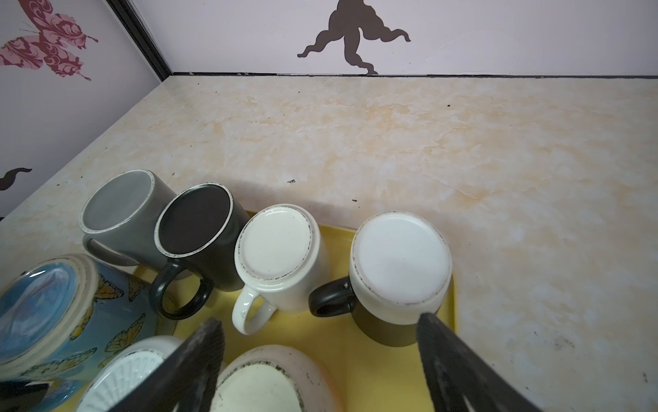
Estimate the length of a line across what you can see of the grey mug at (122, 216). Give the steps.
Physical size ≈ 7.5 cm
Edge pixels: (81, 211), (157, 221)
Size in pixels = sqrt((157 - 81)^2 + (221 - 211)^2) = 77 px
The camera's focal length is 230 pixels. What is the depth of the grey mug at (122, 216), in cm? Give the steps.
Distance from the camera = focal length * physical size / size in pixels = 230 * 7.5 / 77 = 22.4 cm
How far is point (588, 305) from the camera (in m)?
0.21
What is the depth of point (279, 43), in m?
0.56
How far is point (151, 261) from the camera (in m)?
0.25
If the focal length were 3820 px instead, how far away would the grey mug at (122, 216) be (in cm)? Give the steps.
Distance from the camera = focal length * physical size / size in pixels = 3820 * 7.5 / 77 = 372.1 cm
